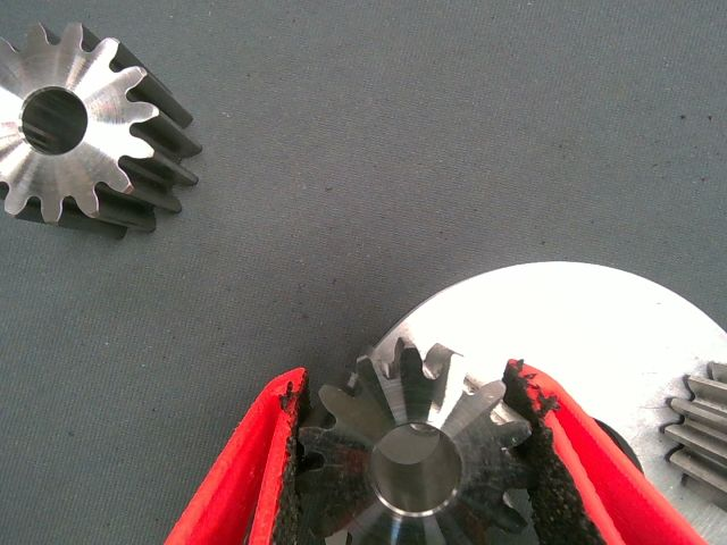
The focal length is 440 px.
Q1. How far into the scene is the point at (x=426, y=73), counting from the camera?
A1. Estimated at 136 mm.

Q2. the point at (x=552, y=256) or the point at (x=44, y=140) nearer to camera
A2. The point at (x=44, y=140), I think.

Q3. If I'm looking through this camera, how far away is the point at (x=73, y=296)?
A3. 135 mm.

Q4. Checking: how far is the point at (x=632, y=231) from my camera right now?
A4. It's roughly 134 mm from the lens.

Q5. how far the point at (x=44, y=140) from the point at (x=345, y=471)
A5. Somewhere around 111 mm.

